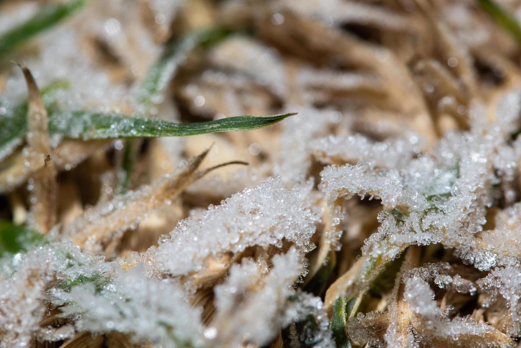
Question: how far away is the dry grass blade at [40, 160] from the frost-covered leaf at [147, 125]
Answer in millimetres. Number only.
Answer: 12

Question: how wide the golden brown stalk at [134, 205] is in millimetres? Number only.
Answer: 3

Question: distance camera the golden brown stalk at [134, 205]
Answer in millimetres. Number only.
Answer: 55

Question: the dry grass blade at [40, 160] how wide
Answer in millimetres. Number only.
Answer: 3

